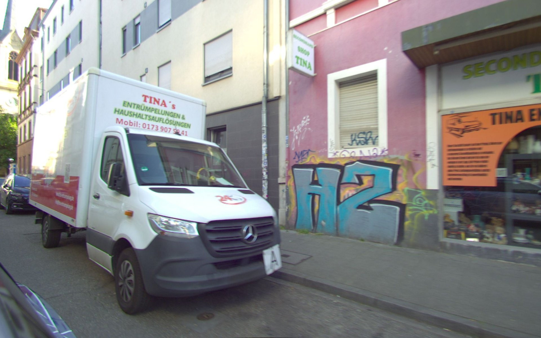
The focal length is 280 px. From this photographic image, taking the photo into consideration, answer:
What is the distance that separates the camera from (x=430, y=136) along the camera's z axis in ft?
16.1

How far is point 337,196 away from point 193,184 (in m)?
3.56

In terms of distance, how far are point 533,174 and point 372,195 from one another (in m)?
2.42

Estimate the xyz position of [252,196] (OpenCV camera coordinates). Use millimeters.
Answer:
(-186, 376, 3879)

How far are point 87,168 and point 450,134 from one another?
5831mm

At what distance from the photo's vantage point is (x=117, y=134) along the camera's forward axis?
150 inches

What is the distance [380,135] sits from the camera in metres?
5.73

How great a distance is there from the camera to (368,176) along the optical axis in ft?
18.5

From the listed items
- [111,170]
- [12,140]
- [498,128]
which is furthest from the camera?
[12,140]

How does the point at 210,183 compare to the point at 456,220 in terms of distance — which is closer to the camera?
the point at 210,183

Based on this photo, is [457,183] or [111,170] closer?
[111,170]

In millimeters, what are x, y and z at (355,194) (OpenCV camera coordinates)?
(1840, 529, 5780)

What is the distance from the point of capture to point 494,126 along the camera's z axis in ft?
14.3

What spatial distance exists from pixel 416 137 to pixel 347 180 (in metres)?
1.56

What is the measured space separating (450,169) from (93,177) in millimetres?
5751

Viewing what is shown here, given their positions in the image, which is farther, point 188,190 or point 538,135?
point 538,135

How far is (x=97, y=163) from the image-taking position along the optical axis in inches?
161

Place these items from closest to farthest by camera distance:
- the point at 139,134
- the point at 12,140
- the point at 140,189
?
the point at 140,189 < the point at 139,134 < the point at 12,140

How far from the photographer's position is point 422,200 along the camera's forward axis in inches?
195

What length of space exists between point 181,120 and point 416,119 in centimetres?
432

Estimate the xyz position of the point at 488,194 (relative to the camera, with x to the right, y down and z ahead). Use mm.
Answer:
(4841, 561, 6119)

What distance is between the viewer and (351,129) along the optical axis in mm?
6176

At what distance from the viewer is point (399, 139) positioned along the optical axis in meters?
5.25
